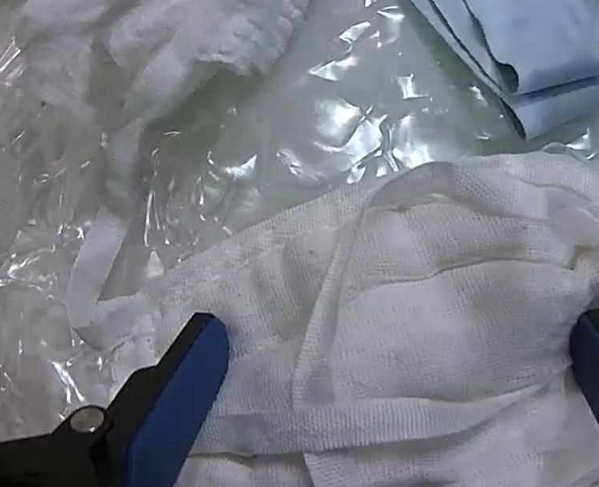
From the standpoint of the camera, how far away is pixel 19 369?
17.4 cm

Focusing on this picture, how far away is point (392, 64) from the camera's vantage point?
16.5 cm

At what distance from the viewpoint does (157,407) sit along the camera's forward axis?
87 mm

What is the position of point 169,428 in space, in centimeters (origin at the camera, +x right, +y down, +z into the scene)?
(-2.7, 3.7, 9.0)

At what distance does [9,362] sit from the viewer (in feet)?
0.576

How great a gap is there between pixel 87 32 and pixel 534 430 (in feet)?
0.626

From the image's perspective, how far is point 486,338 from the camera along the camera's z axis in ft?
0.332

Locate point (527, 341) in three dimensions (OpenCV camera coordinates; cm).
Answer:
(5.0, 2.3, 10.0)

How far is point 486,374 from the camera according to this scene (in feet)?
0.334

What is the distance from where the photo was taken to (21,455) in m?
0.068

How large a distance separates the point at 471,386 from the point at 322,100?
0.110 metres

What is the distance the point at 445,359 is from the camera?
10.2 cm

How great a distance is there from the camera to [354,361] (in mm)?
109

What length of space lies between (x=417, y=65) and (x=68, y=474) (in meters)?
0.161

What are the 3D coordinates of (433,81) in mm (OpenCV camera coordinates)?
(46, -57, 160)
